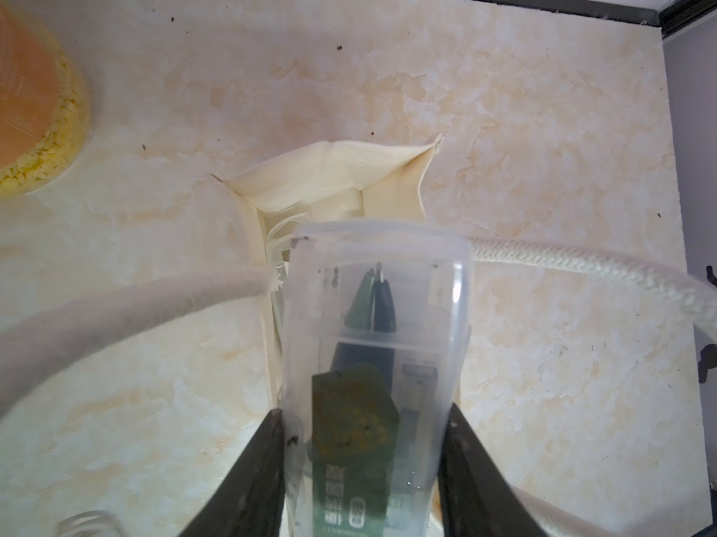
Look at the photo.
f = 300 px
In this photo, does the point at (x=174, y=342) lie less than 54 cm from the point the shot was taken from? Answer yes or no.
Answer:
Yes.
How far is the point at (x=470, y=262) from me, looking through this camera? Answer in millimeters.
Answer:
74 mm.
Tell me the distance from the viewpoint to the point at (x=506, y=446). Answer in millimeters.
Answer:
367 mm.
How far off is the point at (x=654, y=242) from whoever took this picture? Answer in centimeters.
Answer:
44.5 cm.
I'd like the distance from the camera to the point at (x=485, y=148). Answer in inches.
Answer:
13.9 in.
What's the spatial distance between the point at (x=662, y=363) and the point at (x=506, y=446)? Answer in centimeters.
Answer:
28.9 cm.
